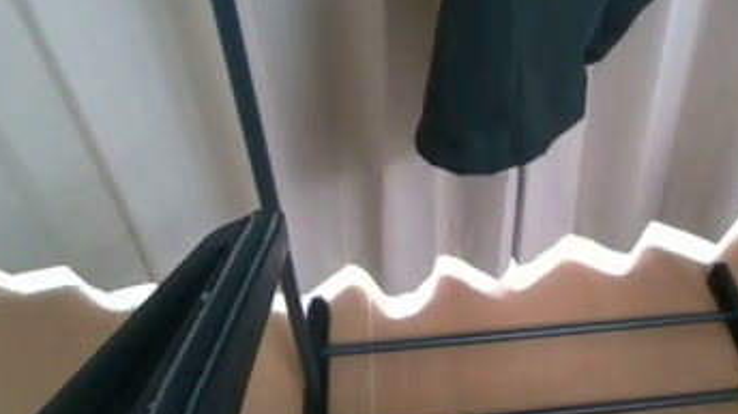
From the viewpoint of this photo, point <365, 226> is 1.22 metres away.
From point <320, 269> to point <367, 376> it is 0.23 metres.
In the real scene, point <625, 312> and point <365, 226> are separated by 0.49 metres, point to point.
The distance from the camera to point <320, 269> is 1.31 metres.
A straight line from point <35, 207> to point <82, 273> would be 0.16 metres long.
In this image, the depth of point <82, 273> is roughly 1.36 metres.
